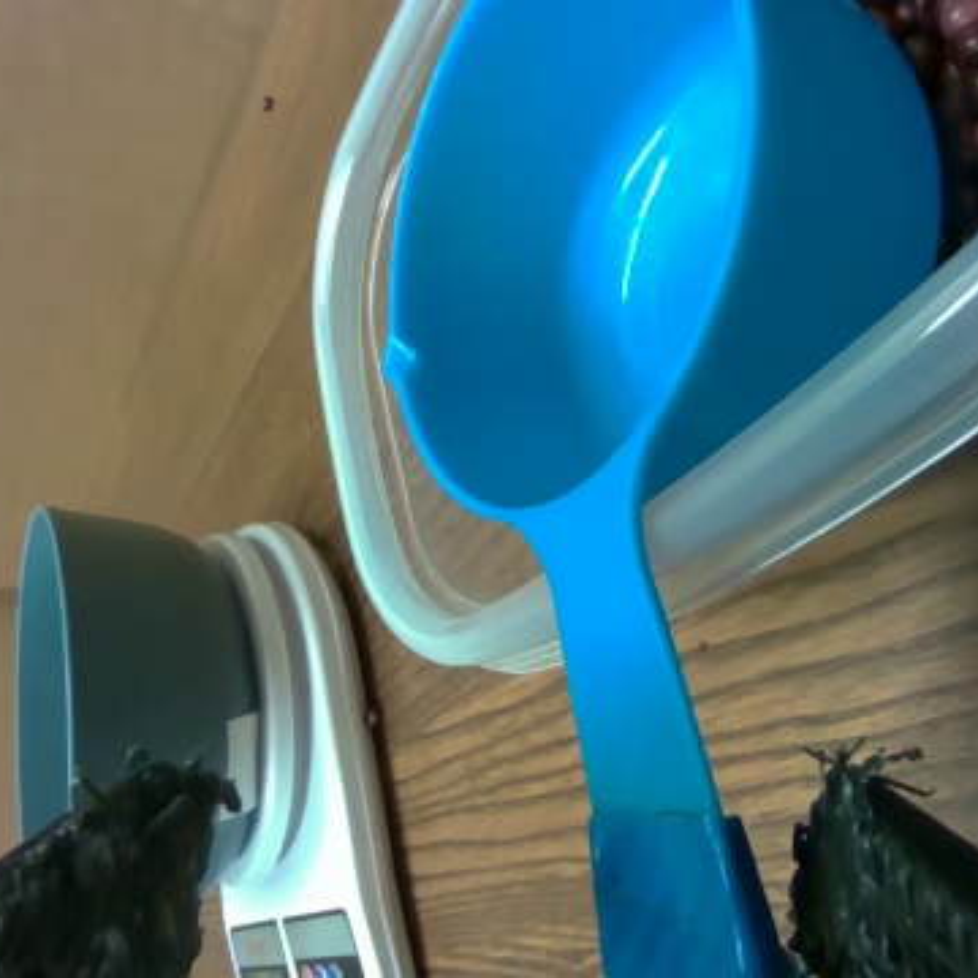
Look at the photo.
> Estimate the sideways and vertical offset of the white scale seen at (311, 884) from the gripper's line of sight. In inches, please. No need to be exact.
3 inches left, 8 inches down
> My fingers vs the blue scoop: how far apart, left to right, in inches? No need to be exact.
1 inch right
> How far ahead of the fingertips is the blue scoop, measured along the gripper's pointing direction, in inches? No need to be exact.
4 inches
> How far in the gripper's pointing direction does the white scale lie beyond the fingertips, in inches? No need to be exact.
6 inches
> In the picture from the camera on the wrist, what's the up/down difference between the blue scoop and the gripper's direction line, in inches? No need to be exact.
2 inches up
